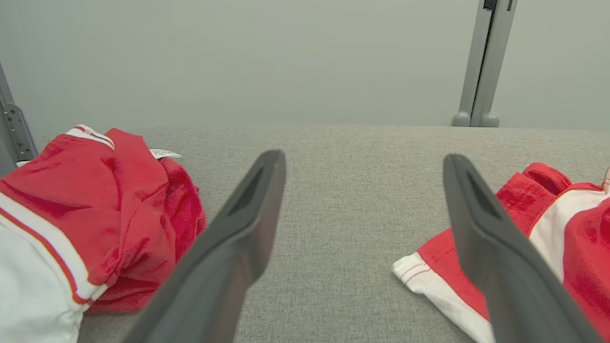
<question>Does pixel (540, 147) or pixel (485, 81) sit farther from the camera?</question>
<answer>Pixel (485, 81)</answer>
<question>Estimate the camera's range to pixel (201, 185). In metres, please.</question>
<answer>0.391 metres</answer>
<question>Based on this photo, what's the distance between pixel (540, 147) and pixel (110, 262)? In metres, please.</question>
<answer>0.449 metres</answer>
